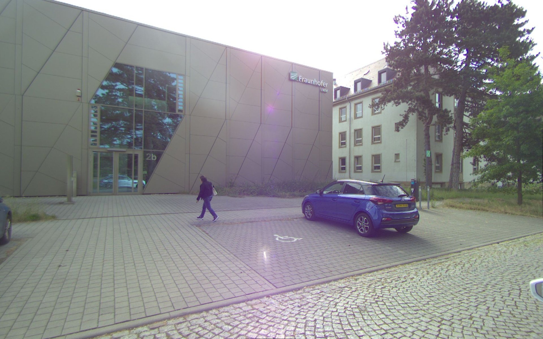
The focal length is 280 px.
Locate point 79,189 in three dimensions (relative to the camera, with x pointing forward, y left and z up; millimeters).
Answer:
(15079, 10535, -934)

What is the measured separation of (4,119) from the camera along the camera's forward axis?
1357 cm

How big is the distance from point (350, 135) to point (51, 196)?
3311cm

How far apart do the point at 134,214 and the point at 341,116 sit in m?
40.3

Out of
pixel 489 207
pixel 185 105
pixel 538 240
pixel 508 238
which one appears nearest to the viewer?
pixel 538 240

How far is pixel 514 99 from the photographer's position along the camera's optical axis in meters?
14.3

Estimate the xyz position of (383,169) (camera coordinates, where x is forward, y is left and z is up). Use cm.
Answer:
(3346, -1324, 21)

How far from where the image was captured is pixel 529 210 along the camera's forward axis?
484 inches

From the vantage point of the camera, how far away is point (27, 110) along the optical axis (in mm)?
14024

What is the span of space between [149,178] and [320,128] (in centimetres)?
1390

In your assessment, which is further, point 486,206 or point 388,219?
point 486,206

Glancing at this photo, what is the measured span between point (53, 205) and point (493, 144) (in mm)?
20430

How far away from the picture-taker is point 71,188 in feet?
46.9

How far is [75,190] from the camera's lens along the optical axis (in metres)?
15.0

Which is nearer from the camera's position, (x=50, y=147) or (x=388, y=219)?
(x=388, y=219)

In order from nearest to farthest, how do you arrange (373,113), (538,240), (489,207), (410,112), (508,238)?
1. (538,240)
2. (508,238)
3. (489,207)
4. (410,112)
5. (373,113)

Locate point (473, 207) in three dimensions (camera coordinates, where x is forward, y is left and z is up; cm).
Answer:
(1365, -978, -171)

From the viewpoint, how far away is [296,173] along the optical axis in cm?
2232

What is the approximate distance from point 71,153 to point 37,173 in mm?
1766

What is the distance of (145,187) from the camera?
16.7 metres

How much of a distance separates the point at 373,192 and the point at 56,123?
16.1 metres

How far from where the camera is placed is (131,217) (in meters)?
8.83
